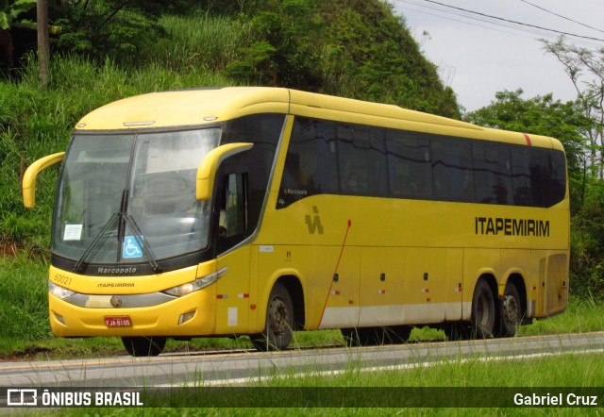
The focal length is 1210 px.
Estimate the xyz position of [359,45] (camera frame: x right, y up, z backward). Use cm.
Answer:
(207, 591, -4388)

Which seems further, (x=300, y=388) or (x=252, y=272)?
(x=252, y=272)

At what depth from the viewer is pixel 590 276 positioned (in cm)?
3412

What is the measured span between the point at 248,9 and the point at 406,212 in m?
19.7

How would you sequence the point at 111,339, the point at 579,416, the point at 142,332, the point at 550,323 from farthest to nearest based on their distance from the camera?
the point at 550,323 > the point at 111,339 > the point at 142,332 > the point at 579,416

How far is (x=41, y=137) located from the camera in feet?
85.1

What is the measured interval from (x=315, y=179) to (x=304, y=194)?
0.37 m

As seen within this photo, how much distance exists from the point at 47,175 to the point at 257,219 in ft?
33.2

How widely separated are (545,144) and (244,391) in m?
16.9

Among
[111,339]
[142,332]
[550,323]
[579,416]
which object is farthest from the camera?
[550,323]

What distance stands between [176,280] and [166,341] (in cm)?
410

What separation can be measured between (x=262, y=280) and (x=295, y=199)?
146 cm

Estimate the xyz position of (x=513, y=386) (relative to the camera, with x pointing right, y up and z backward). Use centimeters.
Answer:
(181, -152, -1031)

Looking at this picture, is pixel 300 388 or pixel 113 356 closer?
pixel 300 388

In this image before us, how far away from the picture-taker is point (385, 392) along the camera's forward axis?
30.9 feet

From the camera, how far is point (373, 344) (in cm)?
2167

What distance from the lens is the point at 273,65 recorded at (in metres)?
34.4

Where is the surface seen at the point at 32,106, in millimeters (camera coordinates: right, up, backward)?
(-5969, 2268, -26766)

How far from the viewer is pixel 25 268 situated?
69.1 ft

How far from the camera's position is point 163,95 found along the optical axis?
56.1 ft

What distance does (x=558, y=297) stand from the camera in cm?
2481

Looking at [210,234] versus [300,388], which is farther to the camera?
[210,234]

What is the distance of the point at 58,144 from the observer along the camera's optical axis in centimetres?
2566
